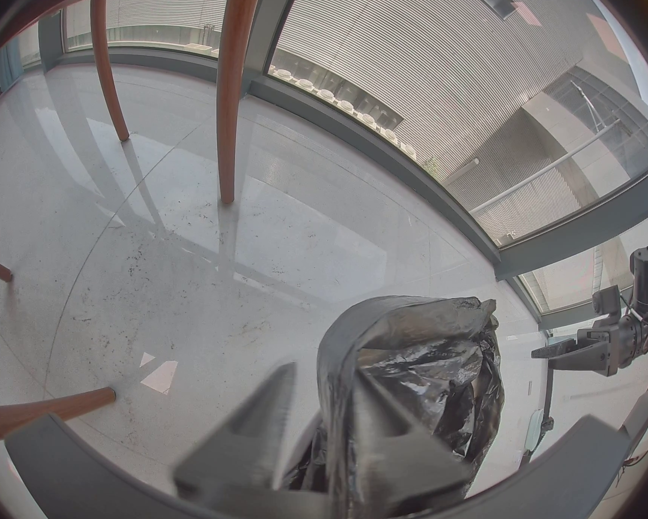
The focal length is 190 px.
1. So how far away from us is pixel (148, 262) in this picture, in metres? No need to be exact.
The camera is 0.24 metres from pixel (148, 262).
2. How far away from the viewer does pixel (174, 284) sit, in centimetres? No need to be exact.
26 centimetres, roughly.
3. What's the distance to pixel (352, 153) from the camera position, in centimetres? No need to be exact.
Maybe 56 centimetres.
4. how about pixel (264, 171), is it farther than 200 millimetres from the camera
yes
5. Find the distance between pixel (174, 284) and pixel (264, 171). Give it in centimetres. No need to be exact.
Estimated: 29 centimetres.
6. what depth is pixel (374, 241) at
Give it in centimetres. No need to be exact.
The depth is 48 centimetres.
